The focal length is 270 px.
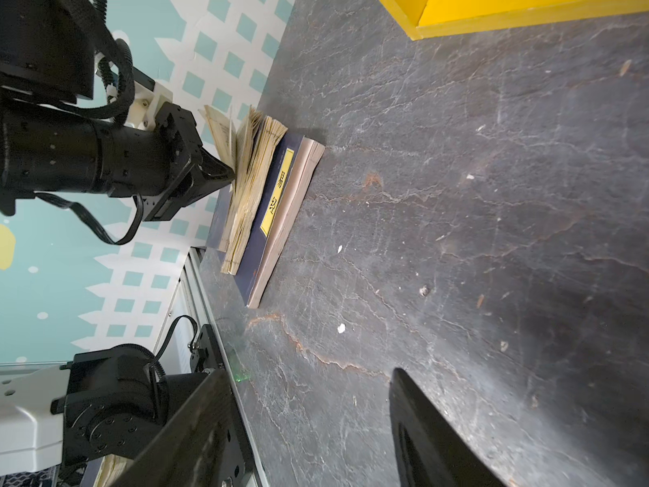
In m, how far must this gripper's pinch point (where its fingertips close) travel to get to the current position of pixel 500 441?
0.10

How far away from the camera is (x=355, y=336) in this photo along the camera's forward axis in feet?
0.67

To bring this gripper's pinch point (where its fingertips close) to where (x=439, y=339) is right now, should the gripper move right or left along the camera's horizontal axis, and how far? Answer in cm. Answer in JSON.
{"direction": "right", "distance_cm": 7.2}

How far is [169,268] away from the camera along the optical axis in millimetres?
551

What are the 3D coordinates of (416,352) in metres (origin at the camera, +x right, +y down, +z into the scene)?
(0.055, 0.061, 0.170)

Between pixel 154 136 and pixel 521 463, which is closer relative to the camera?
pixel 521 463

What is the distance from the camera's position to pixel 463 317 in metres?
0.15

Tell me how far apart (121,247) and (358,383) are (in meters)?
0.50

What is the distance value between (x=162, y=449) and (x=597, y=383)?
0.506ft

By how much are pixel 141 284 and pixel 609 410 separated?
2.096 feet

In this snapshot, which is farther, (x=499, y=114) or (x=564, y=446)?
(x=499, y=114)

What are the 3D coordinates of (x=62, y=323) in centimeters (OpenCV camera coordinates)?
(-48.9, 13.9, 48.3)

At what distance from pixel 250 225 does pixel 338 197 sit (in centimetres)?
13.9

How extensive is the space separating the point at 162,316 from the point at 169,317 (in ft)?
0.15

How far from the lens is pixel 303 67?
0.34 meters

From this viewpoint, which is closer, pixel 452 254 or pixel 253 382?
pixel 452 254

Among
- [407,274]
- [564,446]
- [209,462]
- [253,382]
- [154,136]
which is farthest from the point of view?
[253,382]

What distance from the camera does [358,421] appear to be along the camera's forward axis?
19.0 cm

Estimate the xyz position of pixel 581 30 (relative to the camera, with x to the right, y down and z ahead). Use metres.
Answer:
(0.126, -0.098, 0.137)

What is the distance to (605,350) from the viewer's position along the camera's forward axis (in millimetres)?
115

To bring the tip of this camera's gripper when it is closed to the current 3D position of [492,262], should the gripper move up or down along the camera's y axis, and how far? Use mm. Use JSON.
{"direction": "up", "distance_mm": 38}

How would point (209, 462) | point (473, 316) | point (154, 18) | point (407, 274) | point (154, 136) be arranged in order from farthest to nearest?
point (154, 18) > point (154, 136) > point (407, 274) > point (473, 316) > point (209, 462)

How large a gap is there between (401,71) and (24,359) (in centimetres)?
74.4

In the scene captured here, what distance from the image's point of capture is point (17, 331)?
0.45m

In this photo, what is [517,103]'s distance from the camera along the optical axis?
0.502ft

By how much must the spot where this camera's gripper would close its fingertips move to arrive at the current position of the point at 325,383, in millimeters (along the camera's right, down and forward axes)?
(7, 55, 122)

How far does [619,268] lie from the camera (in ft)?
0.38
